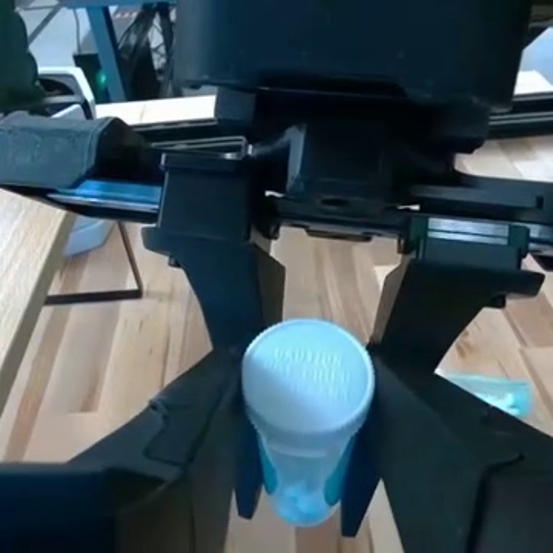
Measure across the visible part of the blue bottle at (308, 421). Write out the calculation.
Actual size: about 2.1 cm
Edges: (253, 429), (366, 414)
Apparent size = sqrt((366 - 253)^2 + (429 - 414)^2) = 114 px
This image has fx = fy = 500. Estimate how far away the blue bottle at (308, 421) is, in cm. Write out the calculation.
Depth = focal length * actual size / apparent size = 500 * 2.1 / 114 = 9.2 cm
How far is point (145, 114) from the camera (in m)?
0.67
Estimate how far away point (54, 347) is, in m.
0.40
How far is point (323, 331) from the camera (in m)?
0.10
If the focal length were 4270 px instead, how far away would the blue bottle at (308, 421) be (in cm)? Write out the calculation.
Depth = focal length * actual size / apparent size = 4270 * 2.1 / 114 = 78.7 cm
